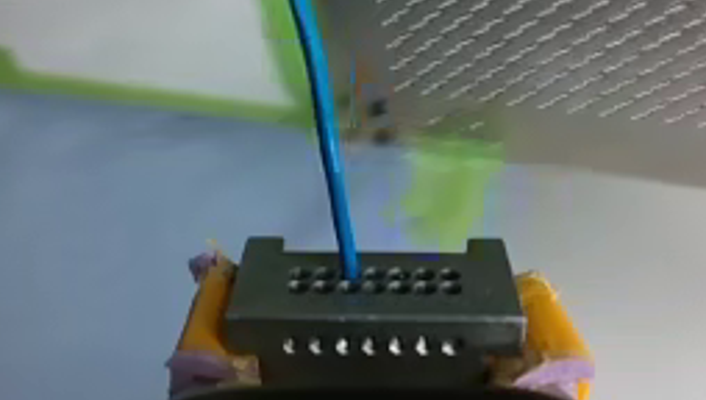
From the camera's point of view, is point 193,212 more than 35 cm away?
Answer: yep
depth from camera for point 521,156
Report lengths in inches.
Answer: about 23.6 in
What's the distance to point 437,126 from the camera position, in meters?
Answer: about 0.599 m
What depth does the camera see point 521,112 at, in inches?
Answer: about 22.2 in
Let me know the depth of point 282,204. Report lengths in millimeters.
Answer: about 810 mm
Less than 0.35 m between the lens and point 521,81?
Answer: nope
